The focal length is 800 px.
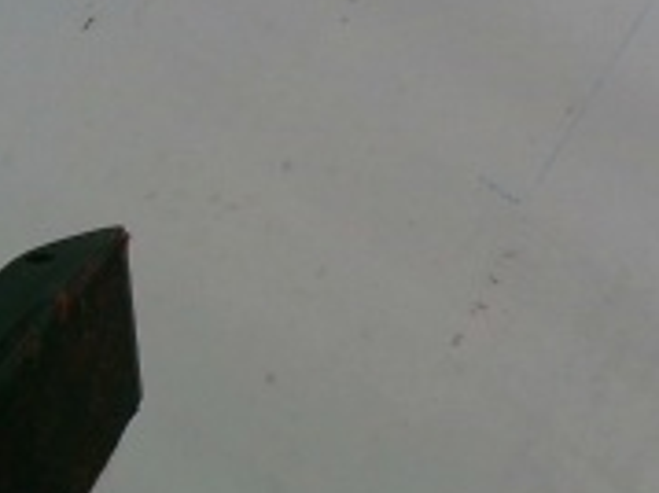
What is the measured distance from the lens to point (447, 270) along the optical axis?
0.23m

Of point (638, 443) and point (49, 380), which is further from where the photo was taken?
point (638, 443)

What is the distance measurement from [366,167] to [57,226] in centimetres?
9.6

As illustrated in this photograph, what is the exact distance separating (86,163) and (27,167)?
19 mm

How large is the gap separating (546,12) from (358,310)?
0.349ft

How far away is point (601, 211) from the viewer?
22.9 cm

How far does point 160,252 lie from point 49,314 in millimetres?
169

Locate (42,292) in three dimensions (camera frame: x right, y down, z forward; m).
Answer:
(-0.028, 0.004, 0.081)

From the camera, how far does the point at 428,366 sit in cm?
23.2

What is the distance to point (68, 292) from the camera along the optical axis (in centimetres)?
8.2

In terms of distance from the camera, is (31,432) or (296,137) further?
(296,137)

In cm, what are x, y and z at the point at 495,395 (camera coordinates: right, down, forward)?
(4.8, 4.3, 22.9)

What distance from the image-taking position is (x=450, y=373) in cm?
23.1

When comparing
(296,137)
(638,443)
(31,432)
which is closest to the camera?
(31,432)

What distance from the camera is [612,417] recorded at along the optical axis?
22.4 centimetres

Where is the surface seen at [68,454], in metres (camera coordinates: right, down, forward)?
(-0.026, 0.021, 0.083)

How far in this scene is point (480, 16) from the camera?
0.784 feet

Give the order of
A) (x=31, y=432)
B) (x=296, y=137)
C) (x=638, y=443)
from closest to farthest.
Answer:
(x=31, y=432)
(x=638, y=443)
(x=296, y=137)

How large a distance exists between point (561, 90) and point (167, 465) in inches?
6.32

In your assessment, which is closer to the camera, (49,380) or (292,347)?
(49,380)

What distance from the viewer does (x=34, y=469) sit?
0.08 m

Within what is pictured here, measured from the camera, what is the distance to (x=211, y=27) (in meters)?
0.25

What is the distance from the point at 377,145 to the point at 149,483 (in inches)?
4.72
